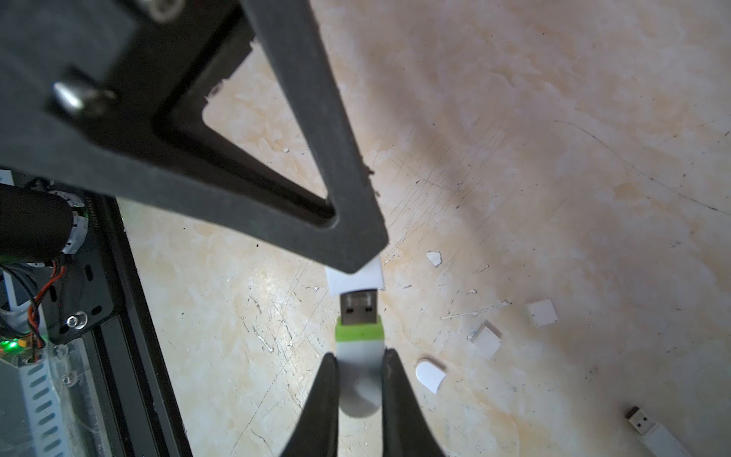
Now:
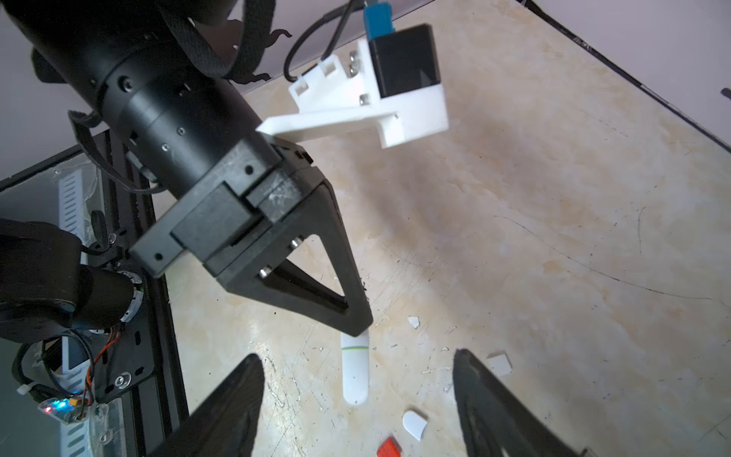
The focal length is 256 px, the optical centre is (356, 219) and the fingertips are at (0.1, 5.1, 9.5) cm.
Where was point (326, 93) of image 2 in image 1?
out of view
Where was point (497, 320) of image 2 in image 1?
[543, 258]
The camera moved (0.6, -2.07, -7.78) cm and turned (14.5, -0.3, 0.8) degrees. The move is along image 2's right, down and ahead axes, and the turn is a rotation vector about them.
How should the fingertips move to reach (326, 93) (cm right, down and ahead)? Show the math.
Match in image 1: out of view, so can't triangulate
Depth ≈ 12.5 cm
Right of the camera ≈ -1.4 cm
Down from the camera ≈ -5.8 cm
Offset = (right, down, depth) − fingertips = (-1.4, -5.8, 12.5) − (0.1, 5.1, 9.5) = (-1.5, -10.9, 3.0) cm
Between the fingers? no
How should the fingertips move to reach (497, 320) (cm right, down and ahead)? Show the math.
Match in image 1: (543, 258)
Lens distortion: small
Without the rotation = (543, 258) rotated by (-14.5, 0.3, -0.8) degrees = (560, 326)
Disparity in x = 560 − 497 = 63 px
Pixels from centre = 560 − 356 = 204 px
Depth = (focal length × move right − pixels from centre × move ahead) / disparity = (256 × 0.6 − 204 × (-7.78)) / 63 = (153.6 − (-1587.12)) / 63 = 1740.72 / 63 = 27.6 cm
Right of the camera ≈ 15.2 cm
Down from the camera ≈ 10.2 cm
Offset = (right, down, depth) − fingertips = (15.2, 10.2, 27.6) − (0.1, 5.1, 9.5) = (15.1, 5.1, 18.1) cm
Between the fingers? no
